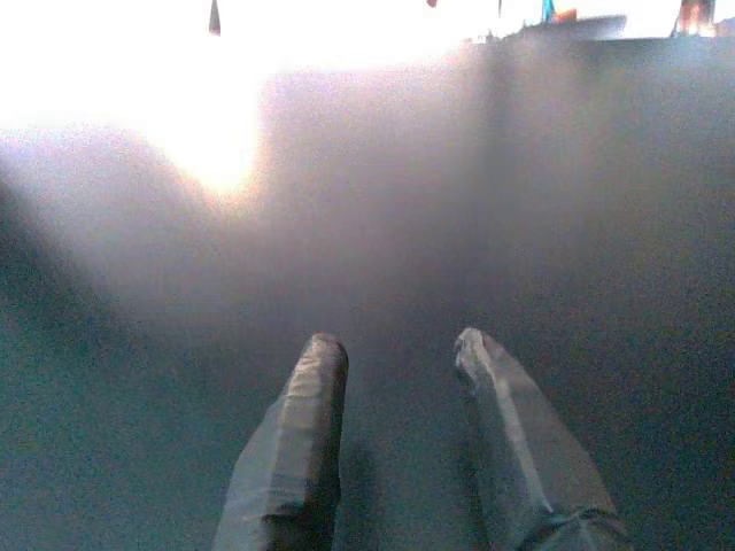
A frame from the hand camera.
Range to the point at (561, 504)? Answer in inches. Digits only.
2.4

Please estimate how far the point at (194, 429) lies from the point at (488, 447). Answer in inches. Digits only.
3.5

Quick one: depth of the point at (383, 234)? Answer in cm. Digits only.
20.7

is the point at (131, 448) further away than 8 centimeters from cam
Yes

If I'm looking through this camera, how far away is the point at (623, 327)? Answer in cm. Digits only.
15.7

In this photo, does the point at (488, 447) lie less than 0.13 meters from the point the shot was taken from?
Yes

